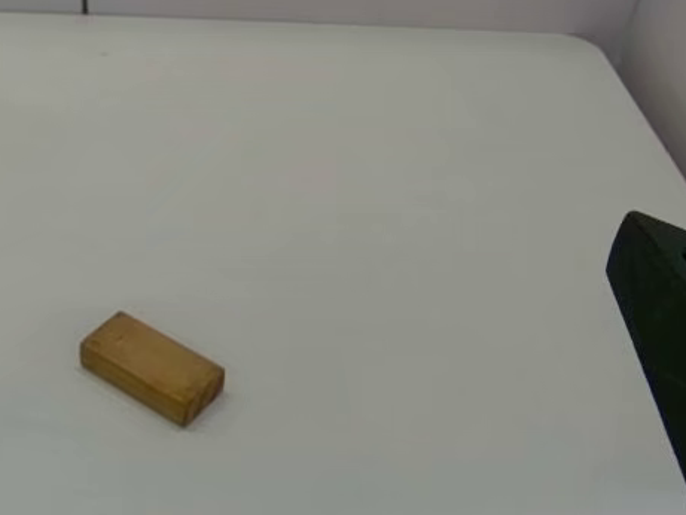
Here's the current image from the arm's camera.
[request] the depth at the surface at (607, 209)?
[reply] 0.589 meters
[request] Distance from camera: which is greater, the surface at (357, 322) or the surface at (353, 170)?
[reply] the surface at (353, 170)
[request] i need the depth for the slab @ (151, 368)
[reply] 0.413 meters
